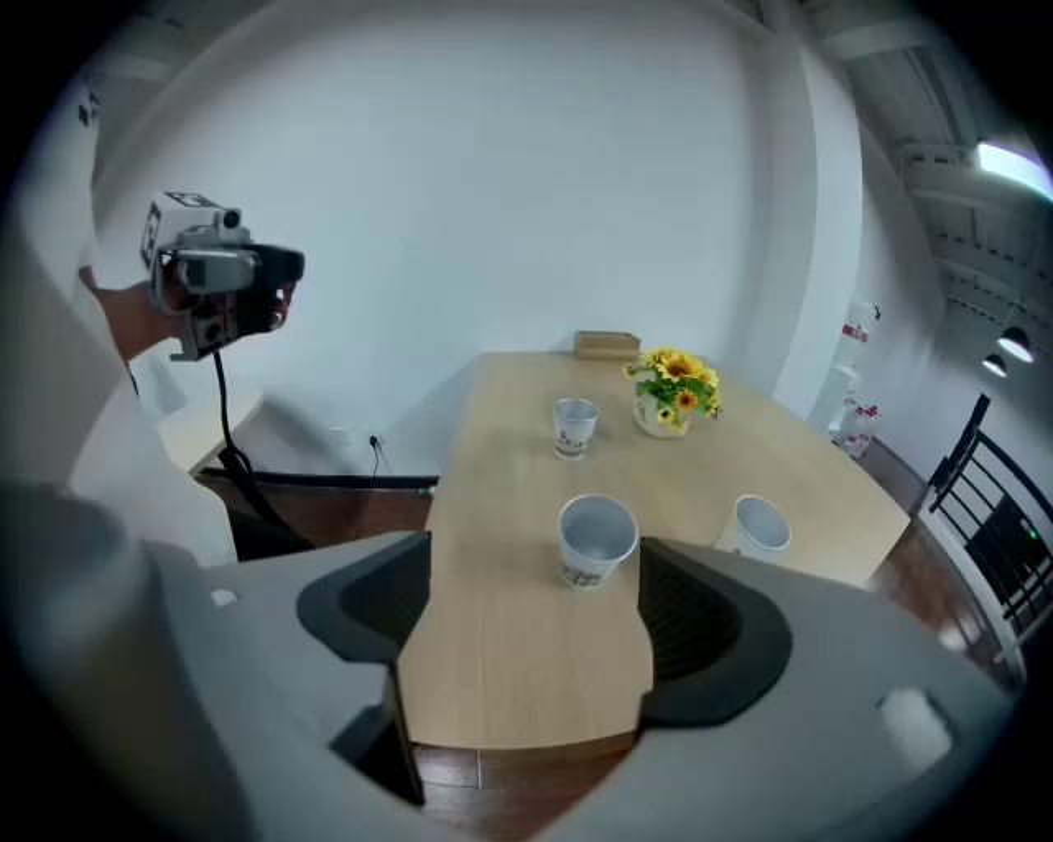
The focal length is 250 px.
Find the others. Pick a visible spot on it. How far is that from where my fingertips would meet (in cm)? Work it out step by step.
Where the fingertips would meet: pixel (512, 535), depth ≈ 10.7 cm
Others: pixel (575, 426), depth ≈ 38.5 cm
Ahead = object depth - fingertip depth = 38.5 - 10.7 = 27.8 cm
Right of the fingertips ≈ 8.1 cm
Down from the fingertips ≈ -4.0 cm
Straight-line distance = √(ahead² + right² + down²) = √(27.8² + 8.1² + (-4.0)²) = 29.2 cm
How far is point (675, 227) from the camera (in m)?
0.730
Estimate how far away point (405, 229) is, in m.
0.699
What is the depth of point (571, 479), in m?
0.386
